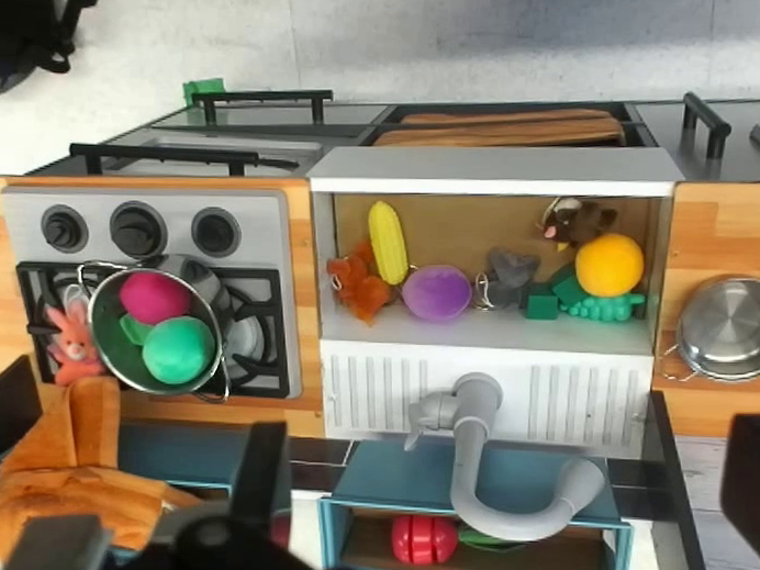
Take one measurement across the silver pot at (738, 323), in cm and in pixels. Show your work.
Real size ≈ 9.8 cm
Edges: (738, 276), (738, 381)
Size in pixels = 381 - 276 = 105 px
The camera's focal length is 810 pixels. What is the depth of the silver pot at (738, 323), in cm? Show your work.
Depth = focal length × real size / size in pixels = 810 × 9.8 / 105 = 75.6 cm
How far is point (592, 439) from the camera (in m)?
0.81
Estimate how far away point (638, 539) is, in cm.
73.9
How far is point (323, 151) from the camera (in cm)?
93.2
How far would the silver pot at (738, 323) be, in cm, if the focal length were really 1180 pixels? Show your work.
Depth = focal length × real size / size in pixels = 1180 × 9.8 / 105 = 110.1 cm
